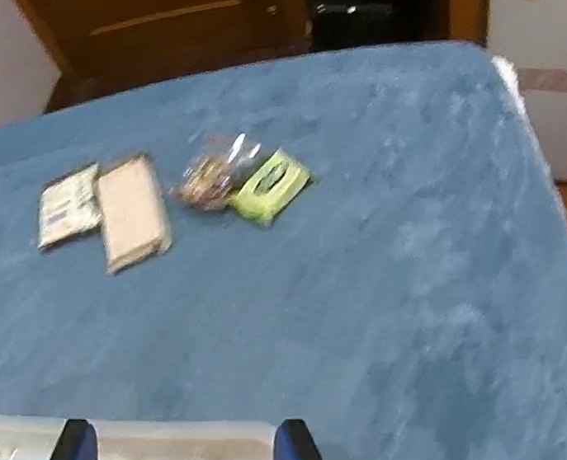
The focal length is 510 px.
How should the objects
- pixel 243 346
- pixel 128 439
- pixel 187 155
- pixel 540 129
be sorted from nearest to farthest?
1. pixel 128 439
2. pixel 243 346
3. pixel 187 155
4. pixel 540 129

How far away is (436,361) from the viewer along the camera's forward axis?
0.344 meters

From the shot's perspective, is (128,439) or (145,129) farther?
(145,129)

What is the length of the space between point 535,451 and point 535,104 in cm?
91.3

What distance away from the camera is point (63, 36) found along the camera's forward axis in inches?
62.76

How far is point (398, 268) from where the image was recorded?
391 millimetres

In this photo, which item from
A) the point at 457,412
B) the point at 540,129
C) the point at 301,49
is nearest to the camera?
the point at 457,412

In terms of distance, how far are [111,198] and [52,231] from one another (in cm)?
6.9

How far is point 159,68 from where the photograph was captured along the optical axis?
168.5cm

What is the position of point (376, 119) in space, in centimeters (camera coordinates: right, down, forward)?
(9.3, -10.8, 48.1)

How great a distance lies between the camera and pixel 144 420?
351 mm

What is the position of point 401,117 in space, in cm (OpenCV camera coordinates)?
(11.7, -11.1, 47.8)

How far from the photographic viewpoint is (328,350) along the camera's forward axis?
36.2 cm

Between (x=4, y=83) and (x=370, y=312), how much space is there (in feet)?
4.851

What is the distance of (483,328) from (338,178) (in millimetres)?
181

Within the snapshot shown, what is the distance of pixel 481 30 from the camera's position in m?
0.867

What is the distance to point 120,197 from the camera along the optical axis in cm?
46.6

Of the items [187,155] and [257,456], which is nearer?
[257,456]

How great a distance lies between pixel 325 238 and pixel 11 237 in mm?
327

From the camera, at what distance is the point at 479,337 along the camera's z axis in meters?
0.349

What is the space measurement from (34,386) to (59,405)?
0.034 m

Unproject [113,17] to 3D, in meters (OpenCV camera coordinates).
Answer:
(-0.541, -0.745, 1.552)

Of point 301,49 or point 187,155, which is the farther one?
point 301,49
